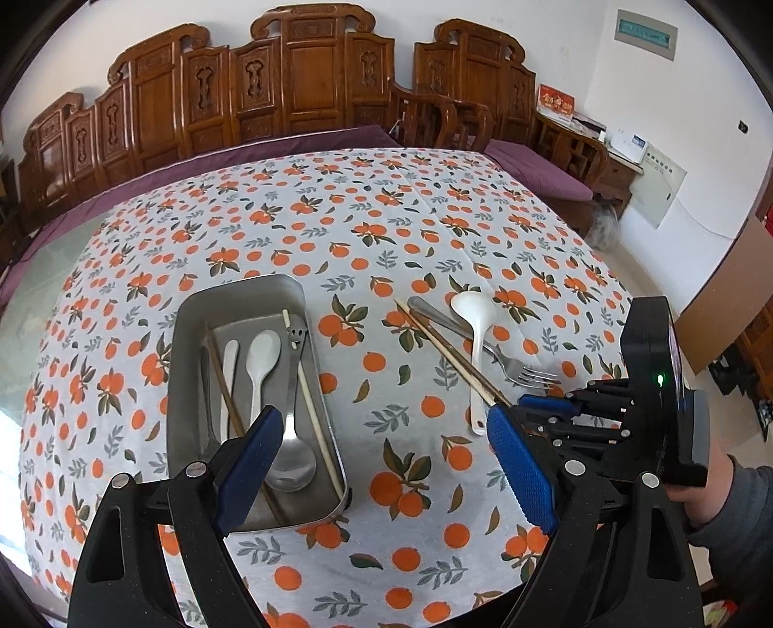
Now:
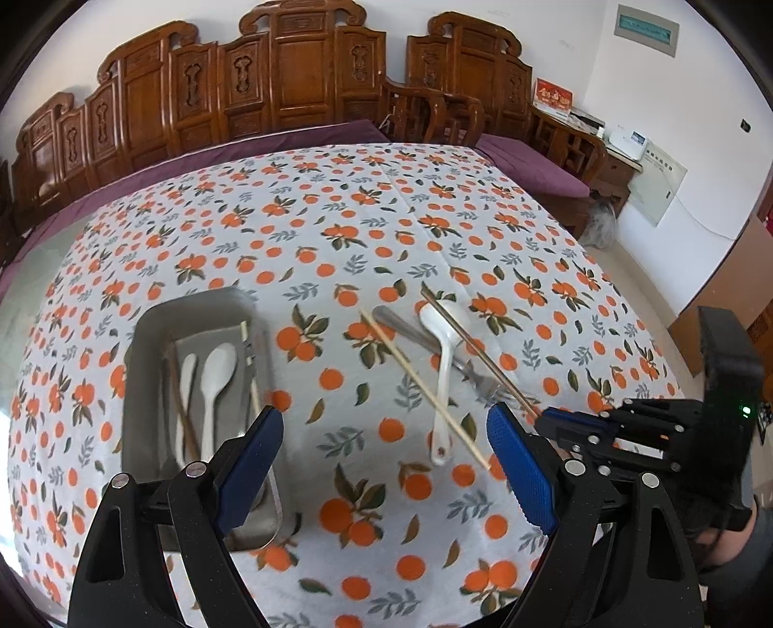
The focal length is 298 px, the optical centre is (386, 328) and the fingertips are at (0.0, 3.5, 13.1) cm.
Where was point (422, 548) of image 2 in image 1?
[466, 515]
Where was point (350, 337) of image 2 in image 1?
[388, 324]
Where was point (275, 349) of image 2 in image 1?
[318, 335]
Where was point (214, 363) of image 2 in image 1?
[260, 347]
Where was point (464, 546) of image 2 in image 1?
[503, 512]
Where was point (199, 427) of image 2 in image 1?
[245, 410]
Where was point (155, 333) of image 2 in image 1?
[195, 320]
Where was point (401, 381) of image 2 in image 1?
[438, 363]
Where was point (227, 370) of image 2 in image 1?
[273, 355]
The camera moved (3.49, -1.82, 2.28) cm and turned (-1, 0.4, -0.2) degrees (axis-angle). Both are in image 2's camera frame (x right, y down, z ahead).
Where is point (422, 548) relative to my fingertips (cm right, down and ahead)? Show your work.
In image 1: (466, 515)
Lens distortion: too large to triangulate
Depth ≈ 17.6 cm
Right of the camera ≈ 2.7 cm
Down from the camera ≈ 16.3 cm
Offset = (right, down, depth) - fingertips = (2.7, 16.3, 17.6) - (0.0, 3.5, 13.1) = (2.7, 12.8, 4.5) cm
If I closed now, would that point be between the fingertips? no
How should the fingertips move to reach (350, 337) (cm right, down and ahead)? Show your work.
In image 1: (388, 324)
Lens distortion: small
With the camera's turn undone = (388, 324) rotated by (1, -0.4, 0.2) degrees = (386, 319)
Shift in x = 386 - 350 = 36 px
Pixels from centre = 386 - 386 = 0 px
Depth = (focal length · move right - pixels from centre · move ahead) / shift = (298 · 3.49 - 0 · 2.28) / 36 = (1040.02 - 0) / 36 = 1040.02 / 36 = 28.9 cm
Right of the camera = (x - centre x) · depth / focal length = (350 - 386) · 28.9 / 298 = -3.5 cm
Down from the camera = (y - centre y) · depth / focal length = (337 - 328) · 28.9 / 298 = 0.9 cm
Offset = (right, down, depth) - fingertips = (-3.5, 0.9, 28.9) - (0.0, 3.5, 13.1) = (-3.5, -2.6, 15.8) cm
If I closed now, would that point be between the fingertips? no
